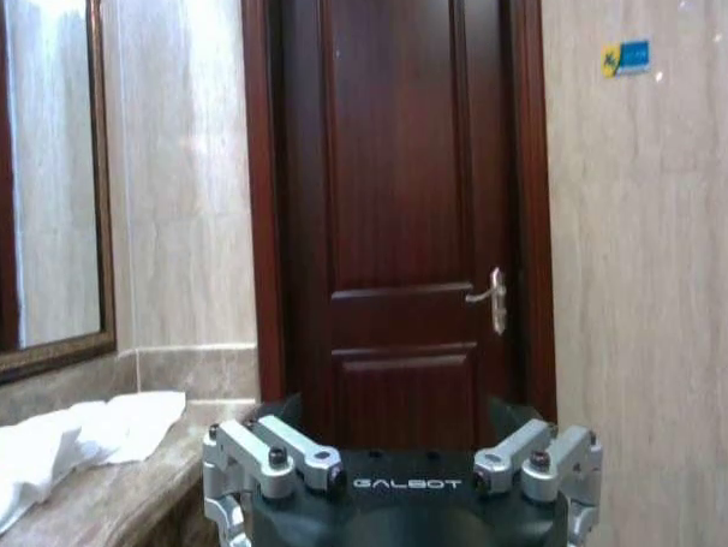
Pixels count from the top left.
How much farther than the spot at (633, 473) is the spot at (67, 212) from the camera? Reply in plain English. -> Close to 0.168 m.
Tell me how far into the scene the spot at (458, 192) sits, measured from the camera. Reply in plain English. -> Roughly 1.165 m from the viewpoint.
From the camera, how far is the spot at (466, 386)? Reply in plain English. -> About 1.171 m.
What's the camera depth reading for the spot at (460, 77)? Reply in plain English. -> Estimated at 1.161 m.
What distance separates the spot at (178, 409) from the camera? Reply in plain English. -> 1.049 m, roughly.
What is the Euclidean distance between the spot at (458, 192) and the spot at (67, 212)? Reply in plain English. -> Approximately 1.172 m.
